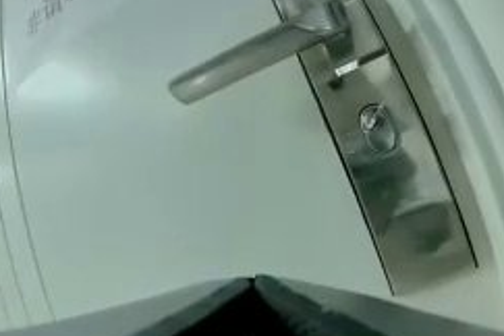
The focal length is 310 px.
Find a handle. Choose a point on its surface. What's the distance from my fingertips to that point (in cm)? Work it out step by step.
Where the fingertips would meet: pixel (236, 276), depth ≈ 10.7 cm
Handle: pixel (322, 23), depth ≈ 19.1 cm
Forward = object depth - fingertip depth = 19.1 - 10.7 = 8.4 cm
Right of the fingertips ≈ 4.9 cm
Down from the fingertips ≈ -12.0 cm
Total distance = √(forward² + right² + down²) = √(8.4² + 4.9² + (-12.0)²) = 15.4 cm
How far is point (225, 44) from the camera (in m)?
0.28
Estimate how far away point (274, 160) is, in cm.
26.0
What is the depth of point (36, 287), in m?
0.37
